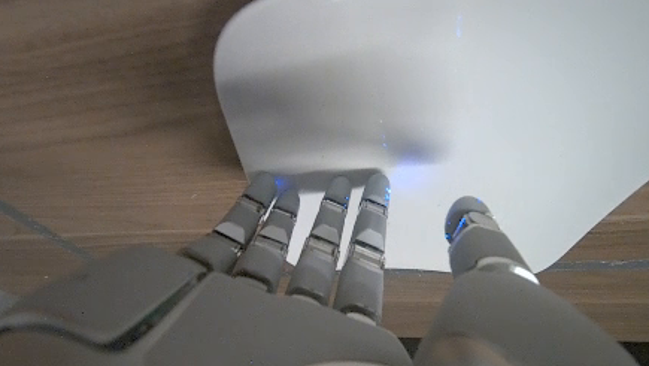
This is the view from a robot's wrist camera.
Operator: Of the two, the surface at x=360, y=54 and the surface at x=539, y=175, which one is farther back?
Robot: the surface at x=539, y=175
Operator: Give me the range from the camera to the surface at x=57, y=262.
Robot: 36.9 cm
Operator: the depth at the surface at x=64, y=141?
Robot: 20.8 cm
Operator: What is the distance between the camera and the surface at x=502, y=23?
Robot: 11.6 cm
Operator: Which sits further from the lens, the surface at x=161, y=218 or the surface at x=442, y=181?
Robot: the surface at x=161, y=218
